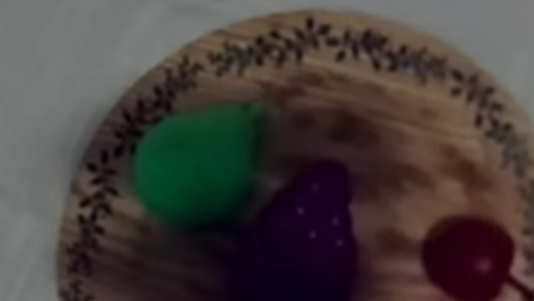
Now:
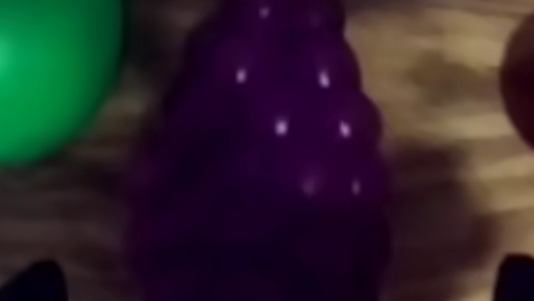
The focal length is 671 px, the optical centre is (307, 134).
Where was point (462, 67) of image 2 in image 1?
[403, 237]
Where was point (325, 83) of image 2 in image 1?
[335, 223]
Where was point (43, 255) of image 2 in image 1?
[169, 281]
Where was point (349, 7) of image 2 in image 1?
[354, 196]
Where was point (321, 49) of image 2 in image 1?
[336, 209]
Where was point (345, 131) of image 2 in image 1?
[340, 245]
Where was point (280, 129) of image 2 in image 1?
[313, 236]
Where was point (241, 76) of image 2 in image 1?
[299, 212]
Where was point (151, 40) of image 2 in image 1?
[256, 190]
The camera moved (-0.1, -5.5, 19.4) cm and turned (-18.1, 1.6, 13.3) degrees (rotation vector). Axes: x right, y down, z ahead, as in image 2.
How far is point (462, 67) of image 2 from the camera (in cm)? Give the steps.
Match in image 1: (403, 237)
Lens distortion: small
Corrected for the turn = (403, 237) rotated by (18.1, -1.6, -13.3) degrees = (381, 2)
Shift in x = 381 − 462 = -81 px
Pixels from centre = 381 − 307 = 74 px
Depth = (focal length × move right − pixels from centre × move ahead) / shift = (671 × (-0.1) − 74 × 19.4) / (-81) = (-67.1 − 1435.6) / (-81) = -1502.7 / (-81) = 18.6 cm
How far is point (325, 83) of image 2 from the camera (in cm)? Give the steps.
Match in image 1: (335, 223)
Lens distortion: small
Corrected for the turn = (335, 223) rotated by (18.1, -1.6, -13.3) degrees = (311, 4)
Shift in y = 4 − 83 = -79 px
Pixels from centre = 4 − 134 = -130 px
Depth = (focal length × move down − pixels from centre × move ahead) / shift = (671 × (-5.5) − (-130) × 19.4) / (-79) = (-3690.5 − (-2522)) / (-79) = -1168.5 / (-79) = 14.8 cm
